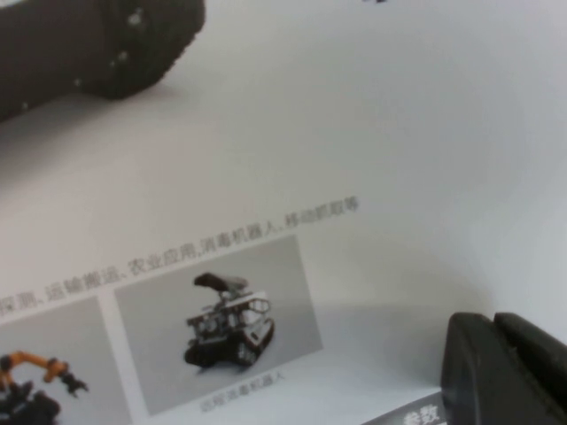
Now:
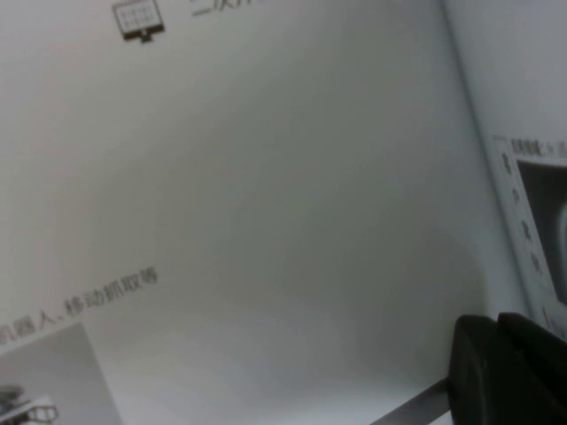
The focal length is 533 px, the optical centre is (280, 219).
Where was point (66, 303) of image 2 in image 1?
[287, 217]
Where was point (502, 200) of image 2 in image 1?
out of view
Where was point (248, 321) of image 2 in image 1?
[424, 250]
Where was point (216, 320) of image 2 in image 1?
[399, 245]
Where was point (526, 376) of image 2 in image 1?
on the gripper
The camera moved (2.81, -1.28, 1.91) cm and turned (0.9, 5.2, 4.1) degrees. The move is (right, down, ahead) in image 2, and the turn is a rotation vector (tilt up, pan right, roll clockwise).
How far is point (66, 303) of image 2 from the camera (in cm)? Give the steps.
In image 1: (287, 217)
Lens distortion: small
Corrected for the turn = (287, 217) rotated by (-0.9, -5.2, -4.1) degrees = (239, 227)
Disparity in x = 239 - 66 = 173 px
Pixels from centre = 239 - 280 = -41 px
Depth = (focal length * move right - pixels from centre * move ahead) / disparity = (533 * 2.81 - (-41) * 1.91) / 173 = (1497.73 - (-78.31)) / 173 = 1576.04 / 173 = 9.1 cm
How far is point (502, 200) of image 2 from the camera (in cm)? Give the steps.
In image 1: out of view, so can't triangulate
Estimated depth ≈ 12.9 cm
